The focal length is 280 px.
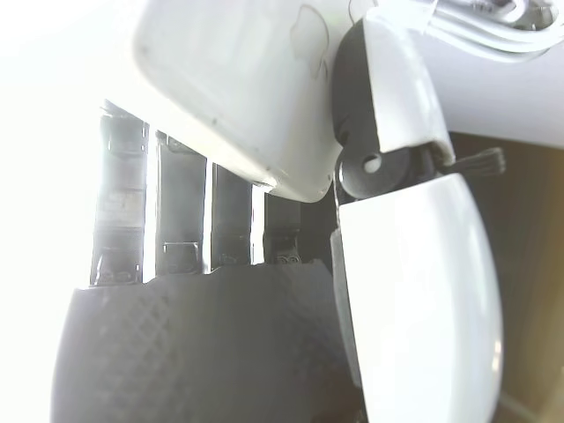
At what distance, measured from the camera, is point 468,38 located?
0.209m

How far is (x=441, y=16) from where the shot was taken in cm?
19.9

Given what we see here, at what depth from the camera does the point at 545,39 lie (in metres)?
0.192

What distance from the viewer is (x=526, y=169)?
0.488m

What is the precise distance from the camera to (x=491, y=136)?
20.13 inches

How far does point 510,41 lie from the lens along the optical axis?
203 mm
